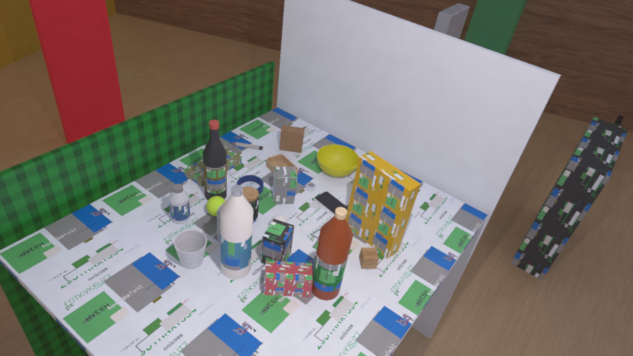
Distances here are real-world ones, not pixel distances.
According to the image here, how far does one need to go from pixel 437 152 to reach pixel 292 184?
1.887ft

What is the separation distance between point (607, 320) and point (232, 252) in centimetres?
221.6

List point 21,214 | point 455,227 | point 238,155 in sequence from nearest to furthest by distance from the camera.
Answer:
point 21,214
point 455,227
point 238,155

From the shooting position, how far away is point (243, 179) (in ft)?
5.43

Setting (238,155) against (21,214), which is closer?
(21,214)

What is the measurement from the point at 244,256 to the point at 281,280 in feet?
0.41

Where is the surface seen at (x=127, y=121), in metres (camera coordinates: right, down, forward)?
(-0.635, -0.189, 1.525)

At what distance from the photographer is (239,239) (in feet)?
4.02

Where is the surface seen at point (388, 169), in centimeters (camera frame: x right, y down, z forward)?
(21.3, -2.6, 134.7)

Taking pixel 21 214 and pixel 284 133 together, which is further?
pixel 284 133

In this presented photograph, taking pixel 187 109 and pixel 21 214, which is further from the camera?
pixel 187 109

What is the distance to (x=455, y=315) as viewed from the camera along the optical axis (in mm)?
2340

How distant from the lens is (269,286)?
127.2 cm

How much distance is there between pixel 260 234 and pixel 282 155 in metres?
0.41

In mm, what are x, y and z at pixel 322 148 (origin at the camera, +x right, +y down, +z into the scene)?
(24, -115, 1788)

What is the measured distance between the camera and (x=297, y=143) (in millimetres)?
1827

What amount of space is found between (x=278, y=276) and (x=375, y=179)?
15.92 inches

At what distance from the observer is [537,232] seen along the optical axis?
2480 mm

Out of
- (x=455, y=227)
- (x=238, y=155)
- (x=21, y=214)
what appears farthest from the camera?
(x=238, y=155)

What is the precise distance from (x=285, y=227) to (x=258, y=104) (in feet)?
2.89

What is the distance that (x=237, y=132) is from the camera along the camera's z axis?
191.7 cm

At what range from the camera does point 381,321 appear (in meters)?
1.27

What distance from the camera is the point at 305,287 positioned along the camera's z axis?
1.28 metres
